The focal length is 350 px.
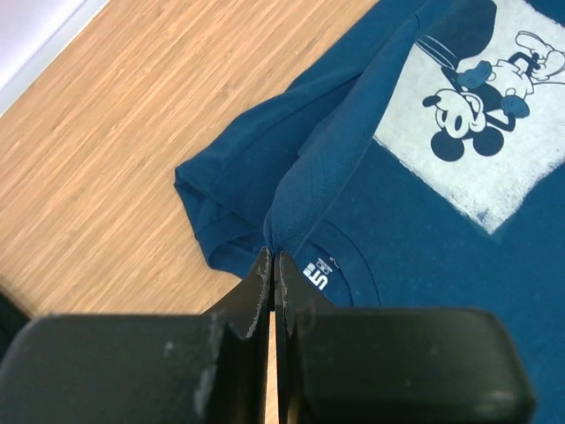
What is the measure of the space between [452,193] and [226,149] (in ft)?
0.651

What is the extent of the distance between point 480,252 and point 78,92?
402mm

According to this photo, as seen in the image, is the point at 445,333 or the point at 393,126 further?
the point at 393,126

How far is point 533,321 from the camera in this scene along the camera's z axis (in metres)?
0.273

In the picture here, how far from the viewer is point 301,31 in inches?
12.81

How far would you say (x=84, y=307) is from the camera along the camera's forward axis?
31.3 centimetres

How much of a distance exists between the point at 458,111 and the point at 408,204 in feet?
0.309

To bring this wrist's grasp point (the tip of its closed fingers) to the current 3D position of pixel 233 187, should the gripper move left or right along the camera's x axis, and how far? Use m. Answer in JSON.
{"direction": "left", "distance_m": 0.040}

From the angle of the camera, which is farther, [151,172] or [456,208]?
[151,172]

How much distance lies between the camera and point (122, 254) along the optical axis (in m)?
0.316

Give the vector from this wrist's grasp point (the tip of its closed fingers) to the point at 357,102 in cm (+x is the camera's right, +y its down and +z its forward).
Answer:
(5.4, -9.5, 8.9)

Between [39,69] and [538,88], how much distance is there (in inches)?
18.87

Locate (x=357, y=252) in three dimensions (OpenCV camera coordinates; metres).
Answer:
(0.062, 0.032, 0.292)

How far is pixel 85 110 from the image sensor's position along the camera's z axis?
33.8cm

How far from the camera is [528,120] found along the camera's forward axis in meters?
0.294

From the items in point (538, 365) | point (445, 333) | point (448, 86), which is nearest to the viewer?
point (445, 333)

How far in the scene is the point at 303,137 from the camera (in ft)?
0.991

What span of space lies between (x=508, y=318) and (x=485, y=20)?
25.9cm

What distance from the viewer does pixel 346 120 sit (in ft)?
0.738

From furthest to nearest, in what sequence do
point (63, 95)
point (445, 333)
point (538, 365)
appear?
point (63, 95) → point (538, 365) → point (445, 333)

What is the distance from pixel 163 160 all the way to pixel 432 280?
0.851ft

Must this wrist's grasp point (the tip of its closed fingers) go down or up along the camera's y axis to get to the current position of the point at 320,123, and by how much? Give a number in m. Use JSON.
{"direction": "up", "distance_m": 0.096}

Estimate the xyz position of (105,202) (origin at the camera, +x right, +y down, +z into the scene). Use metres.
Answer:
(-0.167, -0.011, 0.324)

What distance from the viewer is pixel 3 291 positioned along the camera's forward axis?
12.70 inches

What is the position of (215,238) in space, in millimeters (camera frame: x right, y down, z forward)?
(-57, 20, 295)

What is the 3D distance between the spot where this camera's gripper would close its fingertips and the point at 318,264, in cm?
15.1

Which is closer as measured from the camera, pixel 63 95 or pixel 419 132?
pixel 419 132
